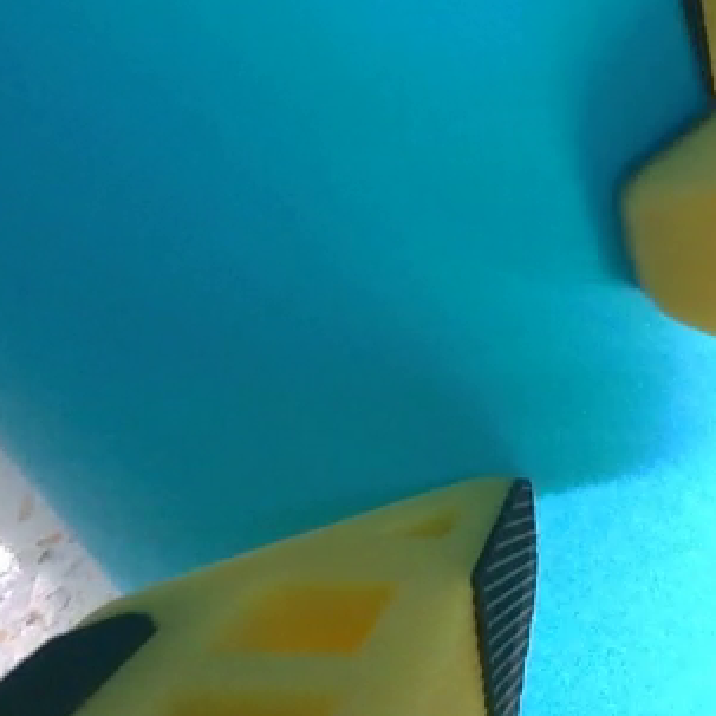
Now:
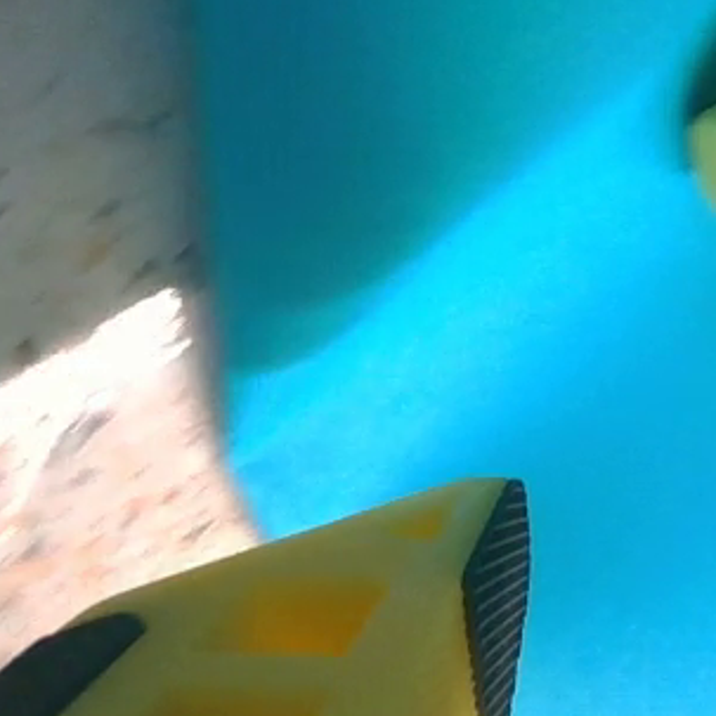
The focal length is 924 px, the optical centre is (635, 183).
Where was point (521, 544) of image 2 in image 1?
on the gripper
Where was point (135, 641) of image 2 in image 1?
on the gripper
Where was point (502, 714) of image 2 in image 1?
on the gripper
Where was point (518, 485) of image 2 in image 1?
on the gripper
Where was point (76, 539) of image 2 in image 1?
out of view
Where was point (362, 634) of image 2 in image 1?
on the gripper
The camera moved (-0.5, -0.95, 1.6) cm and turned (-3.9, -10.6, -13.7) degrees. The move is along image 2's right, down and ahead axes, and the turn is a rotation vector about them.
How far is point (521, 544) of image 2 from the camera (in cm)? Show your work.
Same point in image 1: it moves with the camera, so can't triangulate
Depth ~ 8.9 cm
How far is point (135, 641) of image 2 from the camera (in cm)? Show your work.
Same point in image 1: it moves with the camera, so can't triangulate
Depth ~ 5.9 cm
